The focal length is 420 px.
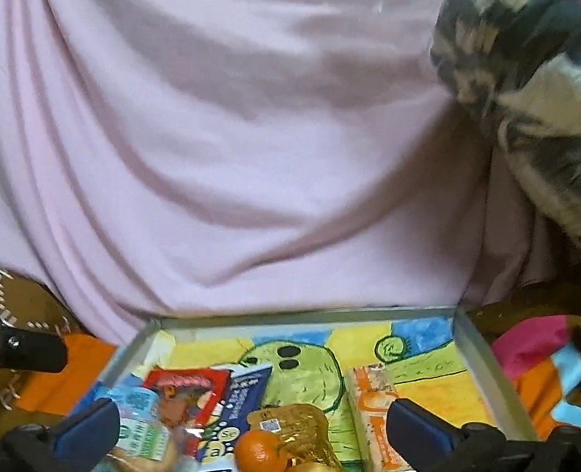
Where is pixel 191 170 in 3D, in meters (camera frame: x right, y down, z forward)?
(-0.113, -0.078, 0.473)

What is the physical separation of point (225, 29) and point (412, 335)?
418 mm

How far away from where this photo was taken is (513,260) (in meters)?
0.457

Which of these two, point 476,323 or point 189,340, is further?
point 189,340

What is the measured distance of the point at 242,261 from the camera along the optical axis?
0.462 m

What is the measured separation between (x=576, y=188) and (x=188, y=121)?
423 mm

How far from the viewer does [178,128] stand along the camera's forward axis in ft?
1.571

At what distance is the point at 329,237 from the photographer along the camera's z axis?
48.6 cm

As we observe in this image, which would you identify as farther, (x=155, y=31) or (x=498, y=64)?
(x=155, y=31)

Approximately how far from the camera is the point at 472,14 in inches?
11.25

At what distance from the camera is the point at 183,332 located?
46.1cm

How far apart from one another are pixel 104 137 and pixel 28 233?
0.152 m

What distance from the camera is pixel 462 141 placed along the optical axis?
50.6cm

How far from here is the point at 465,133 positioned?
19.83 inches

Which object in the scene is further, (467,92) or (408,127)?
(408,127)

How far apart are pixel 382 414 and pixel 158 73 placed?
451 mm

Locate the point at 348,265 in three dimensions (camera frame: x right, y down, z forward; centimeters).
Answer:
(6.6, 3.3, 47.7)

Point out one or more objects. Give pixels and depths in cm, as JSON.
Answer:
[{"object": "tray", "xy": [495, 383], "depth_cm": 30.8}]
